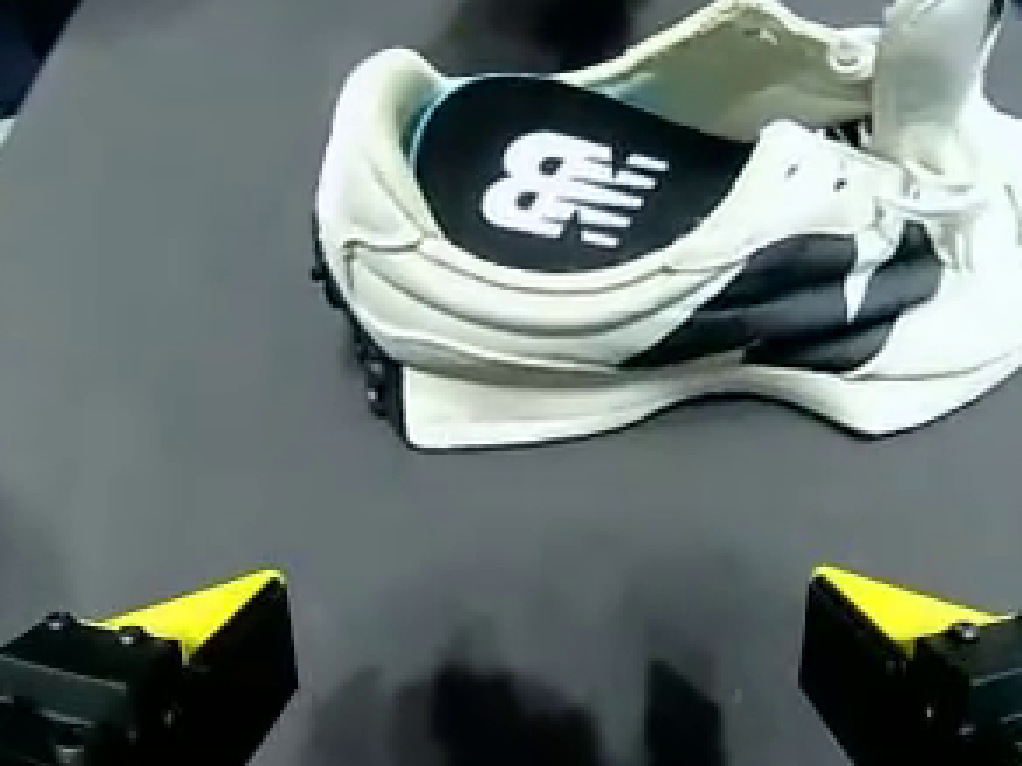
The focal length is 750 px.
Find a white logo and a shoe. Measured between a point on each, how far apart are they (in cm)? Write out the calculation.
White logo: pixel (558, 187), depth ≈ 20.3 cm
Shoe: pixel (582, 250), depth ≈ 19.8 cm
Difference in the image plane ≈ 1.9 cm
Depth difference = 20.3 − 19.8 = 0.5 cm
Straight-line distance = √(difference in the image plane² + depth difference²) = √(1.9² + 0.5²) = 2.0 cm
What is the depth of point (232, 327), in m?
0.270
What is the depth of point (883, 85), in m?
0.153
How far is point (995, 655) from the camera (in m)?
0.068
